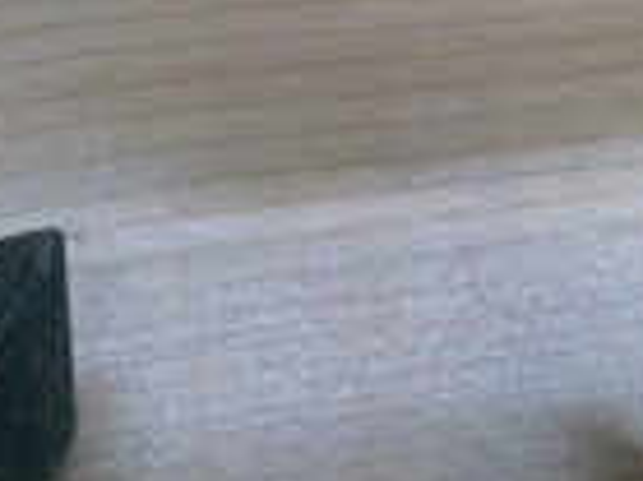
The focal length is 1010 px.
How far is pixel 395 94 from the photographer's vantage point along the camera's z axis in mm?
131

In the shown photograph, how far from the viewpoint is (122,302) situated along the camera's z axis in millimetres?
113

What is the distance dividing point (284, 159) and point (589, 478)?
0.168 feet

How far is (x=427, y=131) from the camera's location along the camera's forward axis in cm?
12.9

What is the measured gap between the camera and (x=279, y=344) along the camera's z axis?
112 mm

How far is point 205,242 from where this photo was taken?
11.8cm

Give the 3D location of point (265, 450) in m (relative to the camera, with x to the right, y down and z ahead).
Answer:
(-0.006, 0.022, 0.106)

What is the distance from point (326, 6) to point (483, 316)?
50 mm

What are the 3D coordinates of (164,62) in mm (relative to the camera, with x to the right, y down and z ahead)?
(-21, -23, 131)

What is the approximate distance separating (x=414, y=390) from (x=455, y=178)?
0.029 meters

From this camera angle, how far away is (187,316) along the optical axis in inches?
4.45

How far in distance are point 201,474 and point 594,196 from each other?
5.9cm

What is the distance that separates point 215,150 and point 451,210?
0.098 ft

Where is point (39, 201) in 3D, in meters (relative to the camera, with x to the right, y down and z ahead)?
(-0.034, -0.005, 0.119)

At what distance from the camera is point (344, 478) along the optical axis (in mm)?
105

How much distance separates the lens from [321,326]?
0.114 m

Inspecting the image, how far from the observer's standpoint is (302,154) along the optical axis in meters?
0.125
